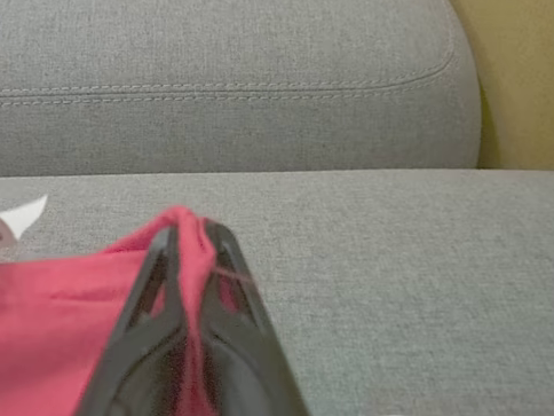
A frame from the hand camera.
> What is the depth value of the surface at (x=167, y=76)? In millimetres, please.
Approximately 349 mm.
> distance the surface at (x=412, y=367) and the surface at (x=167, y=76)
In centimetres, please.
Approximately 23.4 cm.
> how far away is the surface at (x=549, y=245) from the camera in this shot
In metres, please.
Approximately 0.251 m.
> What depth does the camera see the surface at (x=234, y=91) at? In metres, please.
Approximately 0.354 m.
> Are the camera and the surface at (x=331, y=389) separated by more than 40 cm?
No.
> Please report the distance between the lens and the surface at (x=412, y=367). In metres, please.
Approximately 0.195 m.
